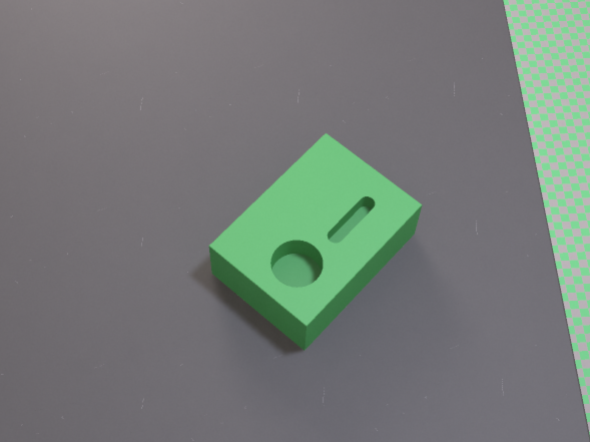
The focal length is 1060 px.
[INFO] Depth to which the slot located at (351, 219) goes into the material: 19 mm
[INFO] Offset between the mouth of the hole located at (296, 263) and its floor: 28 mm
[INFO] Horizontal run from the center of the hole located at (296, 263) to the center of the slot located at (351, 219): 67 mm
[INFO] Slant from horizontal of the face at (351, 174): 0°
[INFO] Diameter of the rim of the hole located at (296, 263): 47 mm
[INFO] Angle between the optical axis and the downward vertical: 28°
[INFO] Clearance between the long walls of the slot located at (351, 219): 15 mm
